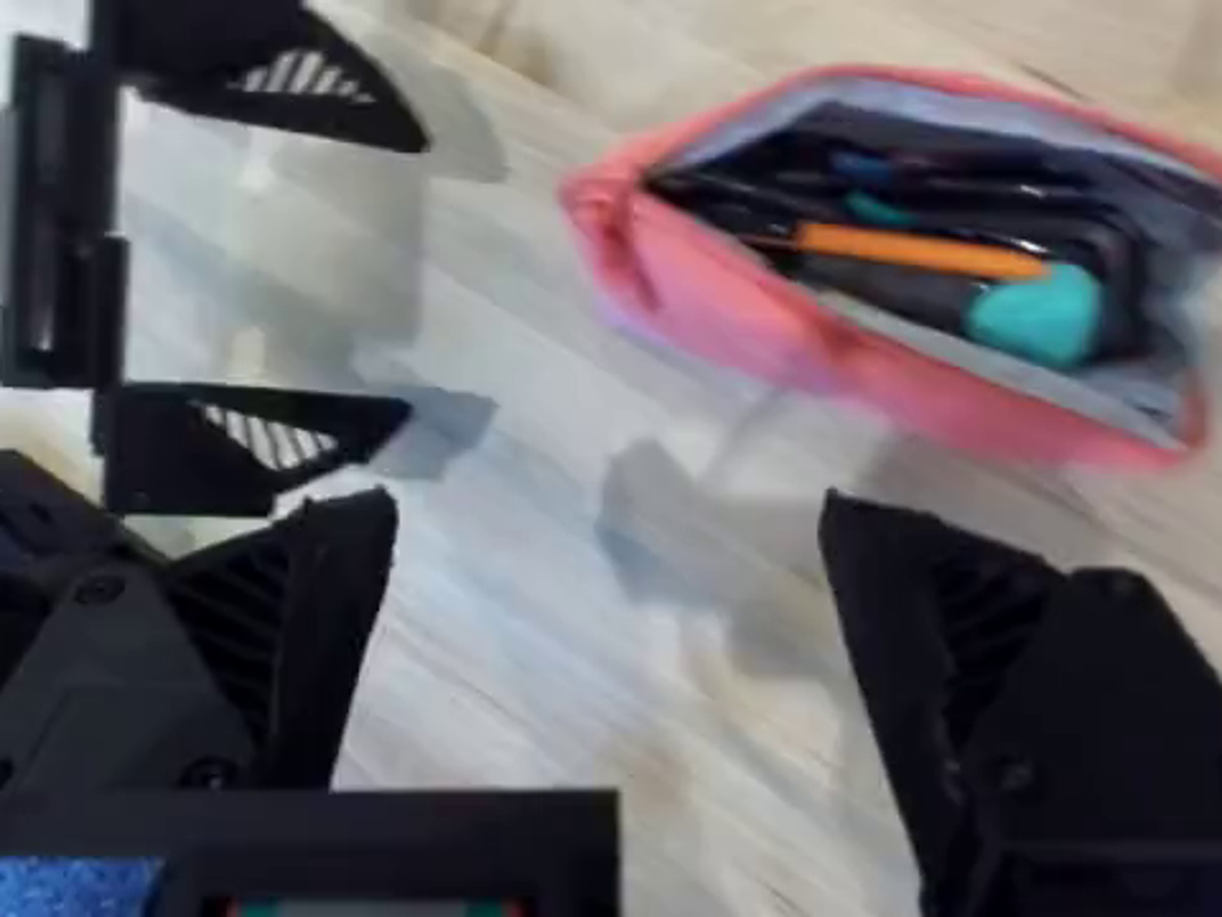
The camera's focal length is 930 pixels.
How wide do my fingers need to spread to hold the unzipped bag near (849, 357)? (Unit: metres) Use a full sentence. The unzipped bag near (849, 357) has a width of 0.106 m.
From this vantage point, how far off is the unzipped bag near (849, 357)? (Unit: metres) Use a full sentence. The camera sees the unzipped bag near (849, 357) at a depth of 0.302 m.
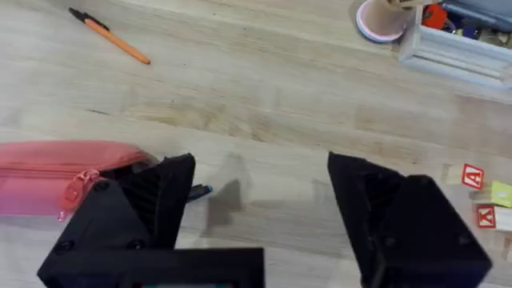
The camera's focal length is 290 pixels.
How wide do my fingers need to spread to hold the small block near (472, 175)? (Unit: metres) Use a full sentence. The small block near (472, 175) has a width of 0.028 m.
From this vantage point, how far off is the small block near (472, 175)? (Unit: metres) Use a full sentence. The camera sees the small block near (472, 175) at a depth of 0.395 m.
